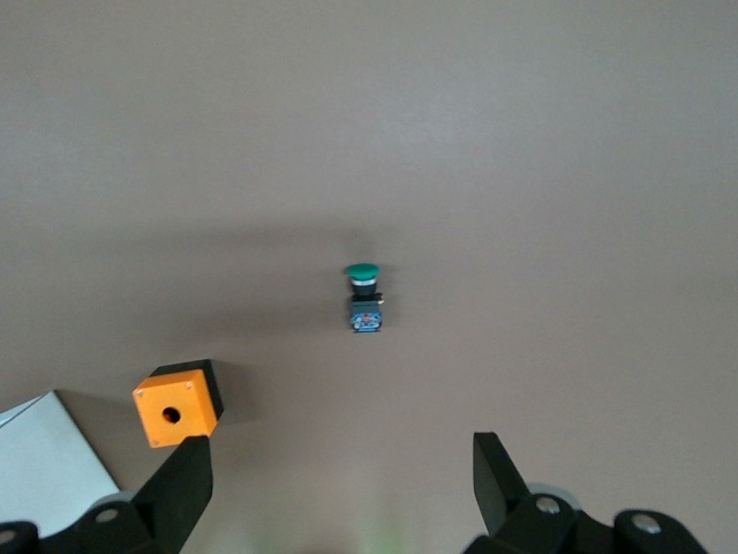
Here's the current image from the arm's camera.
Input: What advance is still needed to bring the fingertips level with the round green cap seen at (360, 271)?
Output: ~14.7 in
